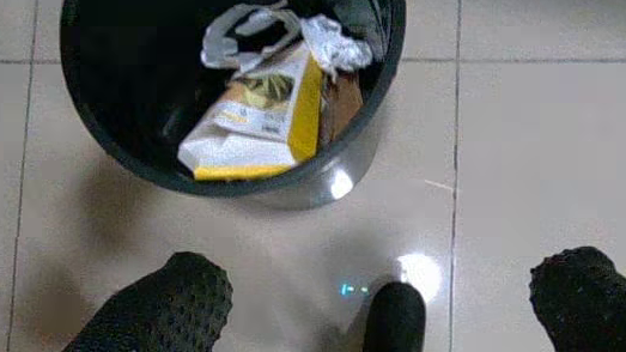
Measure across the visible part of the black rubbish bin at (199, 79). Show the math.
Physical size ≈ 23.9 cm
Opposite edges: (66, 79), (391, 79)
Size in pixels = 391 - 66 = 325 px
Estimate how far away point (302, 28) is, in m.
0.493
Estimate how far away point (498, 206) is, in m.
0.585
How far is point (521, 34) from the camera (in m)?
0.595
